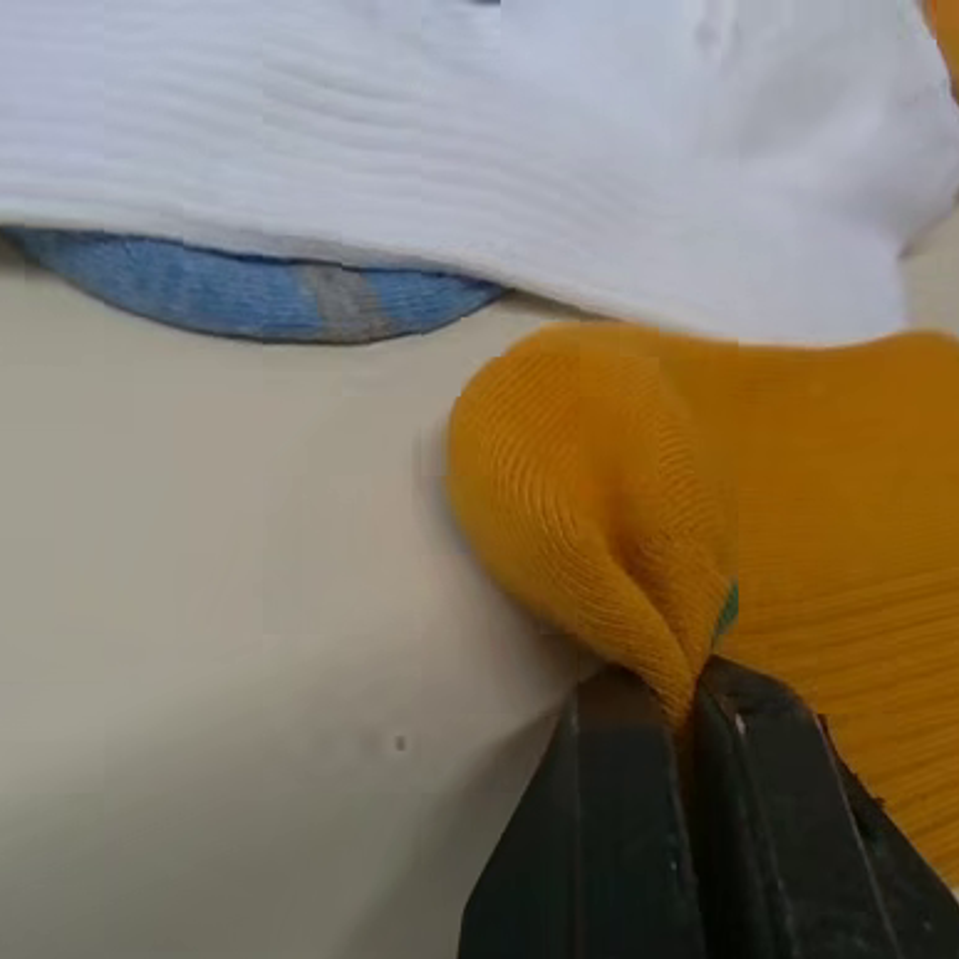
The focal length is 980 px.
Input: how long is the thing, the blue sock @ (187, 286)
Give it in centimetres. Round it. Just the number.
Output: 5
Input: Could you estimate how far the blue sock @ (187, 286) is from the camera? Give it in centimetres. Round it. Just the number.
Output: 11
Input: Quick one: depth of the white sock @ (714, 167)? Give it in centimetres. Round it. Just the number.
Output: 17
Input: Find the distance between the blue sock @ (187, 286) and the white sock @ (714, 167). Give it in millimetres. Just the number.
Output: 95
